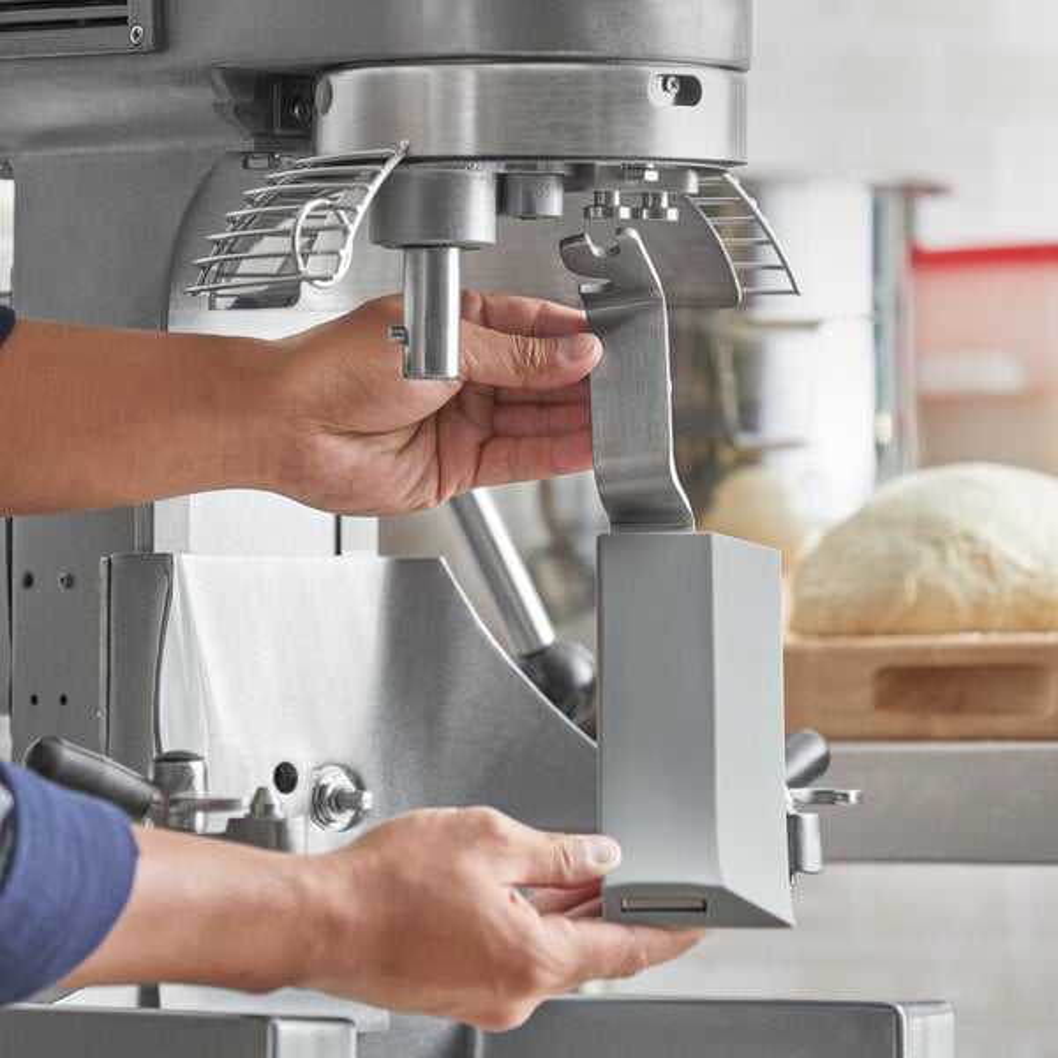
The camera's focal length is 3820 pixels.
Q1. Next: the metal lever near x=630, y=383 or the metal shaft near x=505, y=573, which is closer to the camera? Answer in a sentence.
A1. The metal lever is nearer.

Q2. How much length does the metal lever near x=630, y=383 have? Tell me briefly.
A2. Around 0.5 feet, longest side.

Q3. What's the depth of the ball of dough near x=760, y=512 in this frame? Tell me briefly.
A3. Roughly 10.4 feet.

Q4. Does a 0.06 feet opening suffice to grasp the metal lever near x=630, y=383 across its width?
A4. No.

